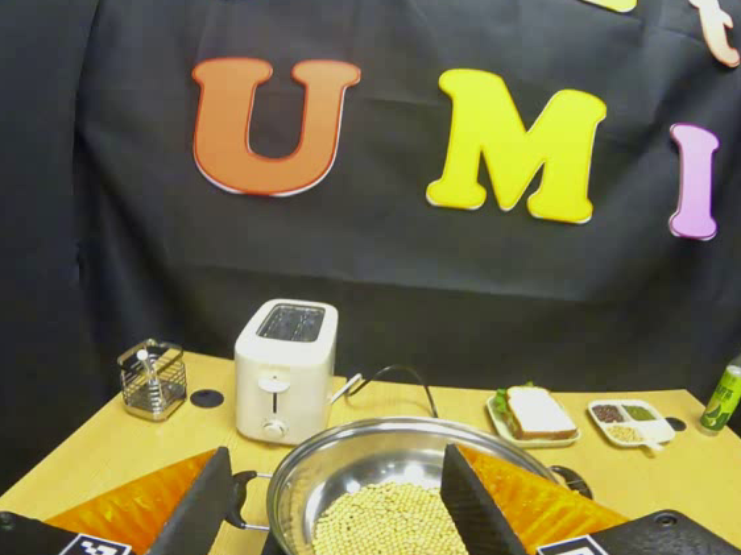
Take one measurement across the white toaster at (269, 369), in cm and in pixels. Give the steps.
Physical span ~ 11.6 cm
Endpoints: (236, 366), (332, 377)
Span in the image = sqrt((332 - 236)**2 + (377 - 366)**2) = 97 px
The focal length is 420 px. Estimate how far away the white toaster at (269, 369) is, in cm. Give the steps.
Depth = focal length * physical span / span in the image = 420 * 11.6 / 97 = 50.2 cm
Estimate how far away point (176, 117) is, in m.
0.682
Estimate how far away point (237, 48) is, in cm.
66.2
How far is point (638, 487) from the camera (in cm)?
40.6
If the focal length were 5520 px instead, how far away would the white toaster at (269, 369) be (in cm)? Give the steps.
Depth = focal length * physical span / span in the image = 5520 * 11.6 / 97 = 660.1 cm
